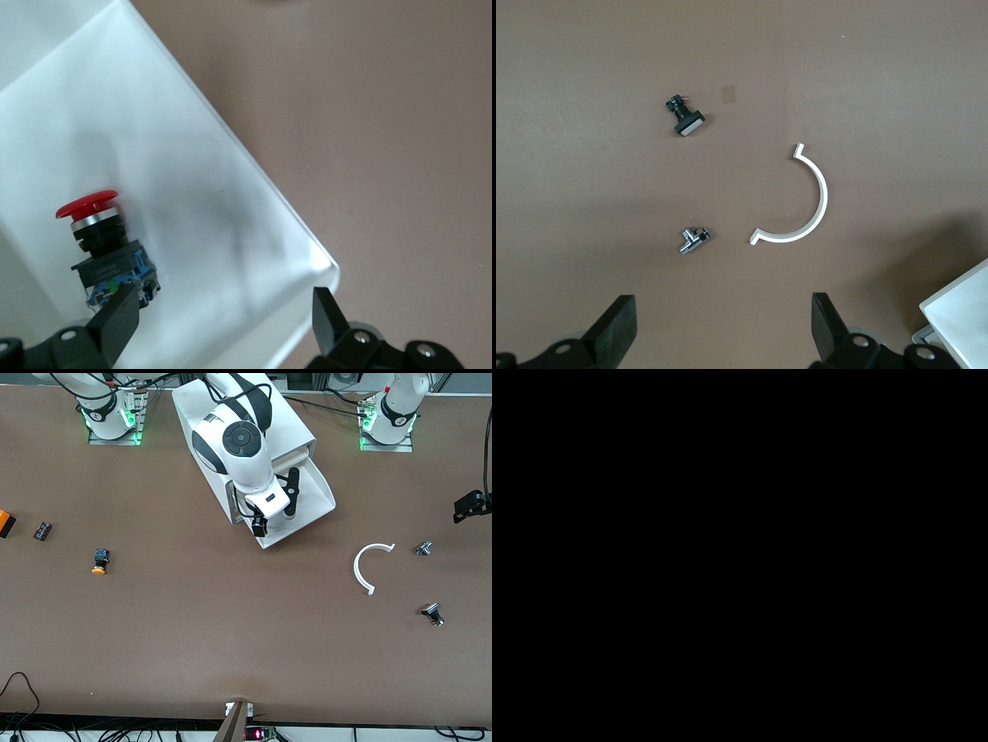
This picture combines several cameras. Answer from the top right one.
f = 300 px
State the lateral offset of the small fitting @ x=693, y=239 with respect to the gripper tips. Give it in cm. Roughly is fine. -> left 8 cm
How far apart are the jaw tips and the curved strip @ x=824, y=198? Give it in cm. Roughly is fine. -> about 38 cm
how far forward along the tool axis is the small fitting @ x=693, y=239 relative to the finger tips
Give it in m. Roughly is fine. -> about 0.36 m
